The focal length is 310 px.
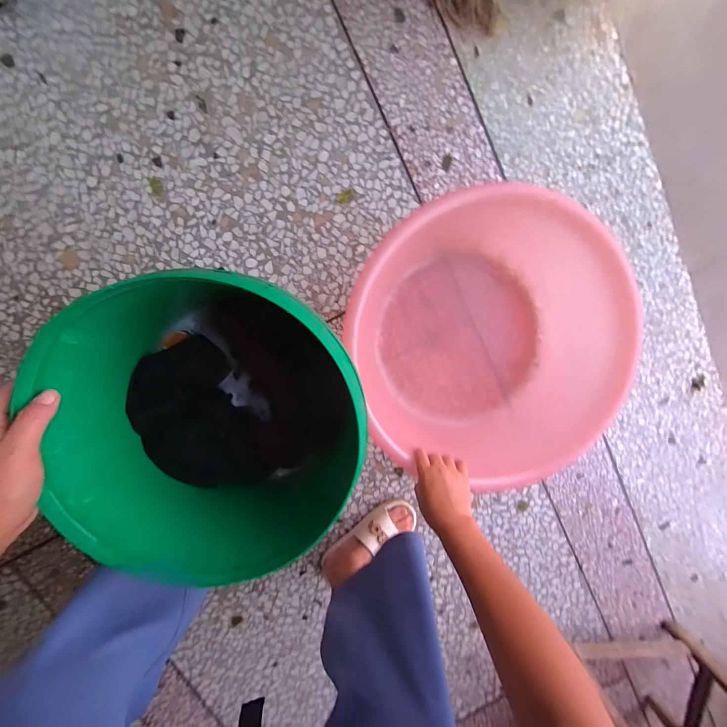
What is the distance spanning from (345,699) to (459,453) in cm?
43.9

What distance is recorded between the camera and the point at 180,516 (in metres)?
0.37

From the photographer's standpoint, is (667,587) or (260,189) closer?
(260,189)

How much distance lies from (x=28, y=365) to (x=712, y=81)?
1274 millimetres

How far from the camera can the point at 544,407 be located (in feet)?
2.08

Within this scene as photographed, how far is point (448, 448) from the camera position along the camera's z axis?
684mm

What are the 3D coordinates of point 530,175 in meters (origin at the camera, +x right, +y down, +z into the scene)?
(0.349, -0.393, 0.647)

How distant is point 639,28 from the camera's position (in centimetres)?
62.4

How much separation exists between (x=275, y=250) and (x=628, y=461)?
0.95 m

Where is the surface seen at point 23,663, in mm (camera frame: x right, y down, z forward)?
(-322, 284, 293)

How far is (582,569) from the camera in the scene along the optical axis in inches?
30.84

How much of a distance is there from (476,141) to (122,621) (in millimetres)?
942

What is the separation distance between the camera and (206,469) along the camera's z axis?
0.42 meters

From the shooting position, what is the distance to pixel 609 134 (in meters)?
0.65

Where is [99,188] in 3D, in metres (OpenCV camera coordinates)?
(-0.490, -0.324, 0.573)

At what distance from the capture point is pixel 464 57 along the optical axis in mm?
600

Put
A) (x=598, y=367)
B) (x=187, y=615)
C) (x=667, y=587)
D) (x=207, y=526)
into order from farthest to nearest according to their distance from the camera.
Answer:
(x=667, y=587), (x=598, y=367), (x=187, y=615), (x=207, y=526)

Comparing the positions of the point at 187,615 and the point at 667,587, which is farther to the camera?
the point at 667,587

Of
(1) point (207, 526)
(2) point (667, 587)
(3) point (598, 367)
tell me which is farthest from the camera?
(2) point (667, 587)

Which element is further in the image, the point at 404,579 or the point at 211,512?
the point at 404,579

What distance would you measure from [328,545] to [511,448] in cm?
47.0

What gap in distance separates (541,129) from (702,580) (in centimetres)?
118.5

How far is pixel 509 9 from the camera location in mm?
603
